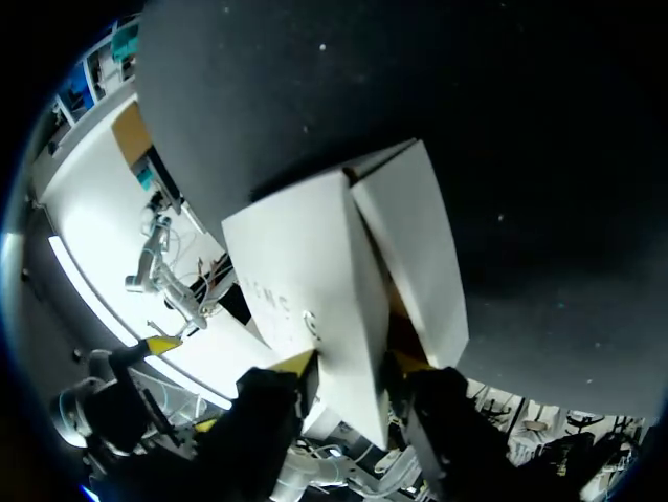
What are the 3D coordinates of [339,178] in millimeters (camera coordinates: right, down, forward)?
(1, -20, 59)

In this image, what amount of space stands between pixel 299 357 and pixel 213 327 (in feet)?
11.098

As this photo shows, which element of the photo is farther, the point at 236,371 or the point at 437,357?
the point at 236,371

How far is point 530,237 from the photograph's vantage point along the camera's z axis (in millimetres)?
59

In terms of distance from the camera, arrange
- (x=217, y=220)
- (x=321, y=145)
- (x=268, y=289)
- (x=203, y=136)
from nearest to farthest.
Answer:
(x=321, y=145) < (x=268, y=289) < (x=203, y=136) < (x=217, y=220)

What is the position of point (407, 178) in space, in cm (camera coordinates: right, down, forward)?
(2.4, -2.4, 6.7)

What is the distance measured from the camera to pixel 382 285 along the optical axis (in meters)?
0.078

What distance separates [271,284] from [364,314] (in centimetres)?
7.4

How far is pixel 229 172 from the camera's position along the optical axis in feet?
0.669

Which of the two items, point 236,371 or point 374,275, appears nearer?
point 374,275

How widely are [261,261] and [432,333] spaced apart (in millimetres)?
103

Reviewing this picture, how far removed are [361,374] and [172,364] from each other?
3.605m

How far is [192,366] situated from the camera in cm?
247.7

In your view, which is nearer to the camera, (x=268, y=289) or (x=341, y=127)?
(x=341, y=127)

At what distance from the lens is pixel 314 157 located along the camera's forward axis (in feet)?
0.372

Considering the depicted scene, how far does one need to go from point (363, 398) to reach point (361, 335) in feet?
0.148

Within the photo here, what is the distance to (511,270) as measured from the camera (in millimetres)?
74

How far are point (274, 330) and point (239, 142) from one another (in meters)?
0.156

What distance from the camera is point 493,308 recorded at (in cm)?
9.6

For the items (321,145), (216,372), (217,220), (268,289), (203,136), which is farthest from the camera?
(216,372)

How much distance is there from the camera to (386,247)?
6.6 centimetres

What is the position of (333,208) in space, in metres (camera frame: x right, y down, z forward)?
(0.000, -0.013, 0.066)

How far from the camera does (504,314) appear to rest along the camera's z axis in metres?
0.092
